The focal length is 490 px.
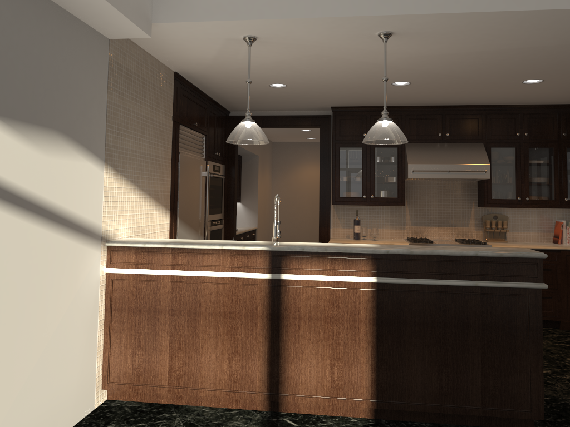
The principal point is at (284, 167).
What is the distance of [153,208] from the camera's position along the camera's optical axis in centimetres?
419

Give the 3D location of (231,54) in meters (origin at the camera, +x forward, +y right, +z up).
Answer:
(4.08, -0.44, 0.93)

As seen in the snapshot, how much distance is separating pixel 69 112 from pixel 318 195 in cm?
744

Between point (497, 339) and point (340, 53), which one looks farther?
point (340, 53)

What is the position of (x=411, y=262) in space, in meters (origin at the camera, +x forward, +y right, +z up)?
(3.12, 0.80, -0.60)

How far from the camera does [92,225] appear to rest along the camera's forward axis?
10.5ft

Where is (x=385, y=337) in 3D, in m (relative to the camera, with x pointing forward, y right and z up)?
(3.11, 0.64, -1.08)

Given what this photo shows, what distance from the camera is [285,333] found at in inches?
126

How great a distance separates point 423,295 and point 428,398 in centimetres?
63

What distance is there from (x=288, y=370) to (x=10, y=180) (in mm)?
2005

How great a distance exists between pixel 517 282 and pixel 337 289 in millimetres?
1101

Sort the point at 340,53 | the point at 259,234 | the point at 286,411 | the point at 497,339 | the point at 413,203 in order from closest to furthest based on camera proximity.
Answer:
1. the point at 497,339
2. the point at 286,411
3. the point at 340,53
4. the point at 413,203
5. the point at 259,234

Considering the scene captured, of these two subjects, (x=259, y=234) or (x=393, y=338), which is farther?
(x=259, y=234)

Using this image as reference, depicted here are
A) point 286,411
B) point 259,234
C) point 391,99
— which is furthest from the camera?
point 259,234

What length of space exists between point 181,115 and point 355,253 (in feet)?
8.15

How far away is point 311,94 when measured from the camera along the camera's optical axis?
555 cm

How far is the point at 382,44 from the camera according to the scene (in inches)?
148

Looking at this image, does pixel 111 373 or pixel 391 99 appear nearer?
pixel 111 373

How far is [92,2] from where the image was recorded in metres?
2.77

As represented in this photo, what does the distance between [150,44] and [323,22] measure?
4.63ft

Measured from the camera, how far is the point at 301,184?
33.2ft

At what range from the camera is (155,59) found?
419 cm

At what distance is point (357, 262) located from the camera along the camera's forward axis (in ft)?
10.4
